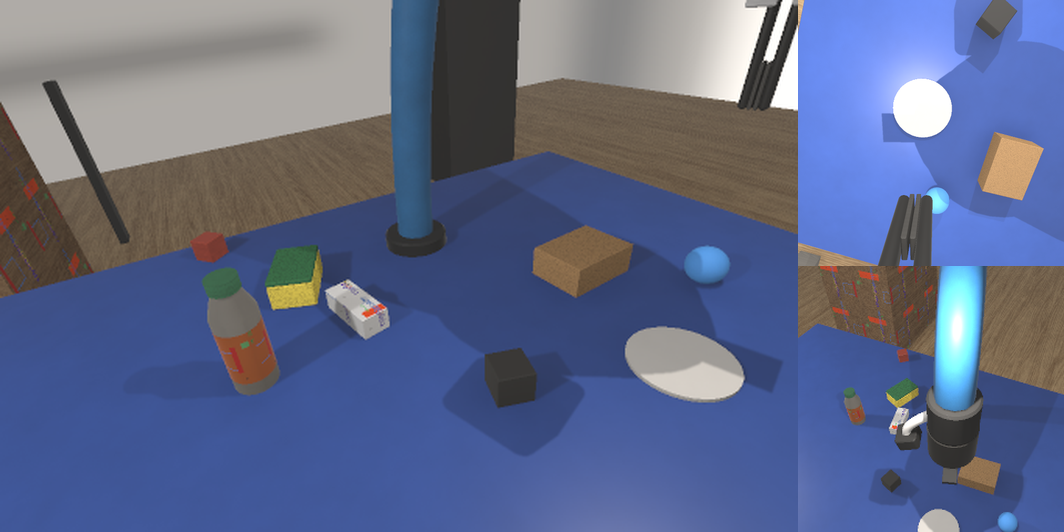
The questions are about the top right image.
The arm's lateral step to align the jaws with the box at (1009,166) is 125 mm right.
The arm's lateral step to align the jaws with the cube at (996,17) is 90 mm right.
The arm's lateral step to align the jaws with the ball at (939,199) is 16 mm right.
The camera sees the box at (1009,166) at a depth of 300 mm.
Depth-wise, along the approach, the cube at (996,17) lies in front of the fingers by 191 mm.
